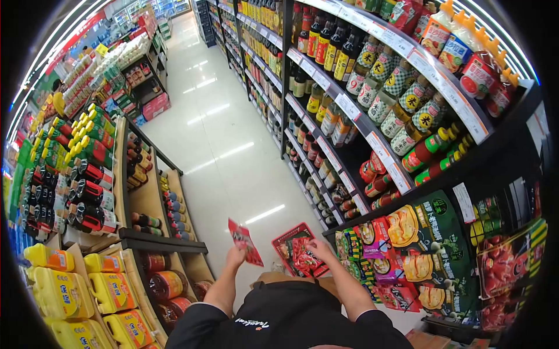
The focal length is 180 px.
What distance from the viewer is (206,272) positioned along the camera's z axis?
1.104 metres

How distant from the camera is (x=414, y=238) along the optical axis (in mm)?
393

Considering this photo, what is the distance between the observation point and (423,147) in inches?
14.00

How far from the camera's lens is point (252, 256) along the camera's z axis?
0.762 meters

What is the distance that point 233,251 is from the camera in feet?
2.160

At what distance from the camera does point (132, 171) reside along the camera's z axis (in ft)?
2.782

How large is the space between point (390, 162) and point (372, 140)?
0.088 meters

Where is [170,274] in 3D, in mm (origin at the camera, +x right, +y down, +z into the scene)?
(-525, 477, 660)

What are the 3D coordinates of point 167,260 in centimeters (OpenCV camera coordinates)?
(-60.3, 46.0, 75.9)

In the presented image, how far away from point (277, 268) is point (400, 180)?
1.086 meters

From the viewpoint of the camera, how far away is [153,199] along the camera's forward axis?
90.6 cm

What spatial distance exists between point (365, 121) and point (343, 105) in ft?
0.310

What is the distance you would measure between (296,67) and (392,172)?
66.1 cm

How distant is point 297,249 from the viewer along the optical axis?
120.8 centimetres

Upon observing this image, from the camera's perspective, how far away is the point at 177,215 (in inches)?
45.92

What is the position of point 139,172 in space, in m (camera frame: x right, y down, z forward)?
(-0.846, -0.023, 0.851)
